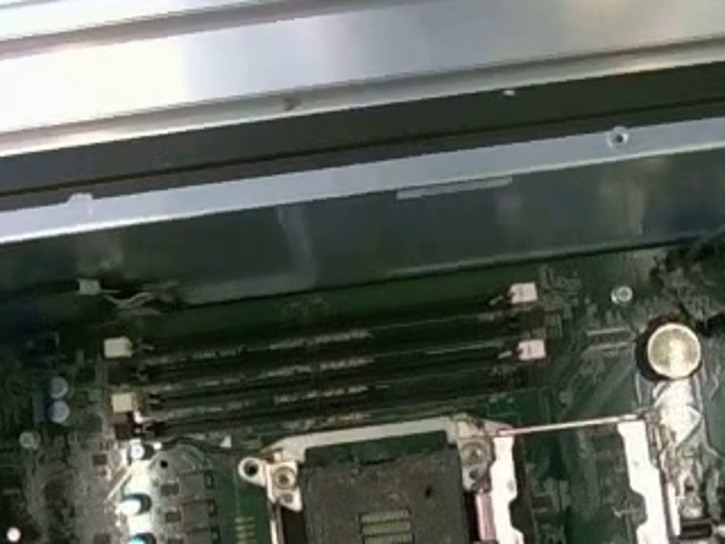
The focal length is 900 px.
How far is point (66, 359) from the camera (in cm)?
33.9
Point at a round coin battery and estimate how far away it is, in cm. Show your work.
Location: (669, 347)
Endpoints: (640, 350), (703, 350)
Size in pixels = 703 - 640 = 63 px
Real size ≈ 2.3 cm
Distance from the camera = focal length * real size / size in pixels = 900 * 2.3 / 63 = 32.9 cm
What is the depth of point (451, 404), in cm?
33.4
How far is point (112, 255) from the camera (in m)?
0.266
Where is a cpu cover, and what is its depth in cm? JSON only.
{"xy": [601, 508], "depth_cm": 33.1}
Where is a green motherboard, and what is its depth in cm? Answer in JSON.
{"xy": [10, 508], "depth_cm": 33.5}
